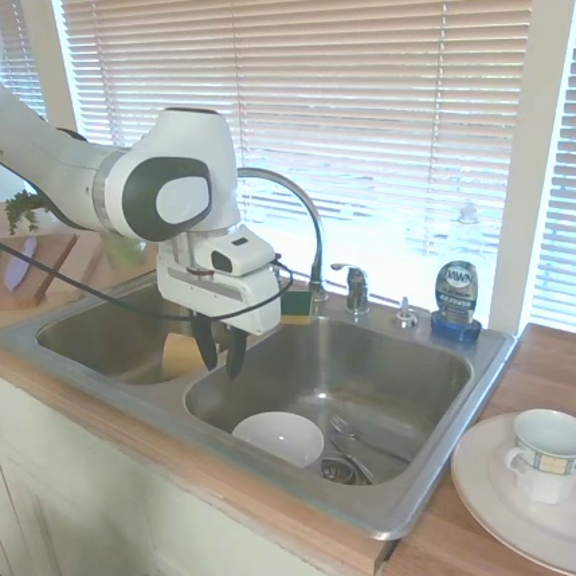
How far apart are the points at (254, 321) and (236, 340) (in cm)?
7.0
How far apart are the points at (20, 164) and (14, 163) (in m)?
0.006
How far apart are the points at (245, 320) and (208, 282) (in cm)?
7.2
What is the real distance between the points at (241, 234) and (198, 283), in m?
0.093
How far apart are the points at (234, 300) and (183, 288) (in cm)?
9.9
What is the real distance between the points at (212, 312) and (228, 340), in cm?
4.3
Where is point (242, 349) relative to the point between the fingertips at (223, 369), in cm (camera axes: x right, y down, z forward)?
3.1, -3.2, -4.2
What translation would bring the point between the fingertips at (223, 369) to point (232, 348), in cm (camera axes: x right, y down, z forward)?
2.0, -3.4, -5.4
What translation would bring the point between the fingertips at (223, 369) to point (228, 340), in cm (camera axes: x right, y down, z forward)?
1.5, -4.5, -5.5
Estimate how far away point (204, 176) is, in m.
0.552
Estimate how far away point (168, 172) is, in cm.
51.8
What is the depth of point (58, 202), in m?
0.566
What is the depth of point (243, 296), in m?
0.622
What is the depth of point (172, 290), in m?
0.722
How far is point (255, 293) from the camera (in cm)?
61.0
